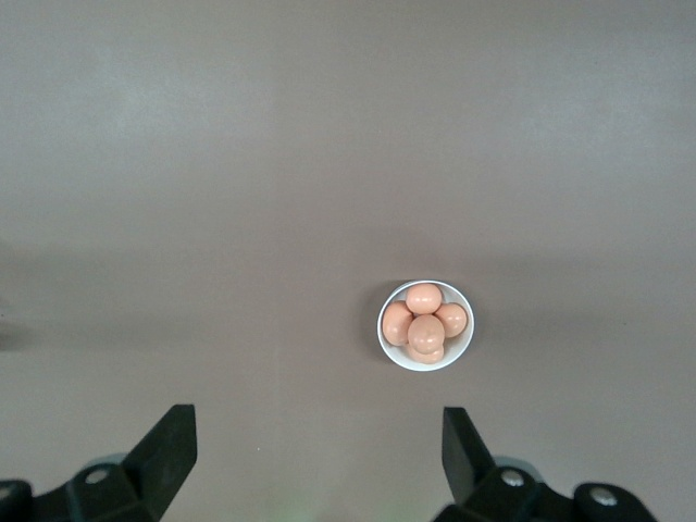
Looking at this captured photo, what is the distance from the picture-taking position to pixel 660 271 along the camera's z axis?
21.63 inches

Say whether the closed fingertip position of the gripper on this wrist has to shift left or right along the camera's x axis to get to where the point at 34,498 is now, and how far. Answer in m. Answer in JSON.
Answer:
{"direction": "left", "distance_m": 0.068}

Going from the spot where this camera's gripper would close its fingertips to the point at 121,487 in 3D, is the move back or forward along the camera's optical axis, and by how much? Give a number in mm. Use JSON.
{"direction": "back", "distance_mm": 60}

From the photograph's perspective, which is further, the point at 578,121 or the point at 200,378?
the point at 200,378

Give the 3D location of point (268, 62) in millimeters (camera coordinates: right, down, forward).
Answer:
(-97, -234, 490)

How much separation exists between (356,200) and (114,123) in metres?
0.306

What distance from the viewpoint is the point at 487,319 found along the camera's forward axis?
0.561m

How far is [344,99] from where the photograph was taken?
0.499 metres

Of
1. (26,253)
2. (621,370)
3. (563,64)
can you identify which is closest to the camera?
(563,64)

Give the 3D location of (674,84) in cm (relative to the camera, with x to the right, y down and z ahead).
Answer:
(38.8, -21.4, 49.9)

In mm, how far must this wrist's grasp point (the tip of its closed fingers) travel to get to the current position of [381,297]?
394

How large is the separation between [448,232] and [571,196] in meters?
0.160

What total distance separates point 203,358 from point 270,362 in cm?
9.0

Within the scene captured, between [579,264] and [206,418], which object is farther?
[206,418]

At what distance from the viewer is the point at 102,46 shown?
1.588 feet

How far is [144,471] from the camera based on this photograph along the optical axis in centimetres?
11.3

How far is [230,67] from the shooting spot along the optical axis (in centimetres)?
49.0

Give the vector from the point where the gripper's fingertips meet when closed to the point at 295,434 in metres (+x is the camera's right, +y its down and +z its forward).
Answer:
(-0.068, 0.185, 0.433)

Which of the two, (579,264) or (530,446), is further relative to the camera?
(530,446)

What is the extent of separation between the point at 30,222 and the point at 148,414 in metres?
0.298

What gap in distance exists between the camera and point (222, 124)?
0.504 m

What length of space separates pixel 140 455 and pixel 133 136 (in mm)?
487

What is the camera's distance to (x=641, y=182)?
0.524 meters

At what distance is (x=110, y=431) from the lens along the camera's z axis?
1.946ft

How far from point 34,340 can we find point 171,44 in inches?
16.85

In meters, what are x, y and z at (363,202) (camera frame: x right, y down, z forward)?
(0.016, -0.075, 0.526)

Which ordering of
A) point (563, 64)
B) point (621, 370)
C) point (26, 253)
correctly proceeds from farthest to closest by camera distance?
point (621, 370) → point (26, 253) → point (563, 64)
